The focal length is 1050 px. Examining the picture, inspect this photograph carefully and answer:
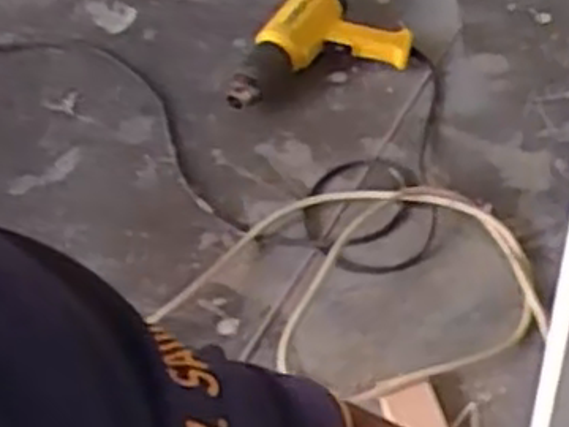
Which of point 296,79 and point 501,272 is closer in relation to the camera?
point 501,272

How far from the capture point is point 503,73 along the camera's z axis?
4.595 ft

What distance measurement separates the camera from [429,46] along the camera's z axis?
1.43 metres

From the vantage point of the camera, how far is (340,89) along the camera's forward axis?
54.27 inches

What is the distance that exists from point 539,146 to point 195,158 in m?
0.43

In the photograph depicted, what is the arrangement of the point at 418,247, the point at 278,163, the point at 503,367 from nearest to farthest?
the point at 503,367 → the point at 418,247 → the point at 278,163

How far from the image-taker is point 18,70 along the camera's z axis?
152.8 centimetres

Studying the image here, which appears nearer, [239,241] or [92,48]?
[239,241]

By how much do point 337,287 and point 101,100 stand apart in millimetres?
465

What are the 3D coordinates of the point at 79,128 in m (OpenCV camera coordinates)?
(-0.268, -0.112, 1.408)

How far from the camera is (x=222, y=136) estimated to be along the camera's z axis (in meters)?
1.35

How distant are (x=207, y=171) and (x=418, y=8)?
42.4cm

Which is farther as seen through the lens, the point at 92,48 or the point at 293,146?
the point at 92,48

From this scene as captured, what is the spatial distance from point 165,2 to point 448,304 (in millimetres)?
714

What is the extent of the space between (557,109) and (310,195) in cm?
34.5

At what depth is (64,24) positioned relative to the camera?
60.86 inches

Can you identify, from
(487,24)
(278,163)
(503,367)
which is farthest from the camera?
(487,24)

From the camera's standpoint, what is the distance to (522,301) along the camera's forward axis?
1.12 m

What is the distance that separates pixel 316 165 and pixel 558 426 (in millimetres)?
753

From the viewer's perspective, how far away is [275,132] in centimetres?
134.4

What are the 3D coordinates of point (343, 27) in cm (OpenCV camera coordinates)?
(8.0, -25.2, 141.1)

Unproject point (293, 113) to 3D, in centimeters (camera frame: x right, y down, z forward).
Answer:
(1.1, -13.0, 135.9)

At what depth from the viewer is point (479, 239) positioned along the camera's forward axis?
1186mm
